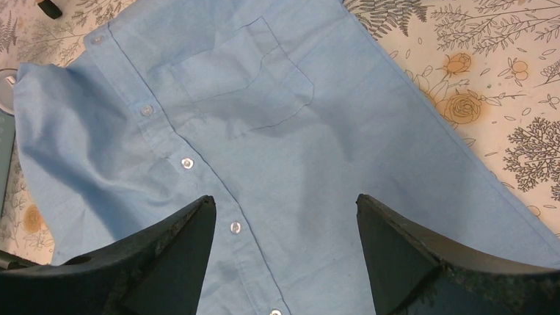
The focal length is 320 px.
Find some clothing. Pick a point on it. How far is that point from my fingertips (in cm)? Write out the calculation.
Where the fingertips would meet: pixel (285, 202), depth: about 14.9 cm
Clothing: pixel (233, 97), depth: about 33.4 cm
Ahead = object depth - fingertip depth = 33.4 - 14.9 = 18.5 cm
Right of the fingertips: about -5.6 cm
Down from the fingertips: about -8.8 cm
Straight-line distance = sqrt(ahead^2 + right^2 + down^2) = sqrt(18.5^2 + (-5.6)^2 + (-8.8)^2) = 21.2 cm
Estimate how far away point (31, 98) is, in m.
0.27
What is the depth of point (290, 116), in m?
0.30
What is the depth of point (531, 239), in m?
0.23
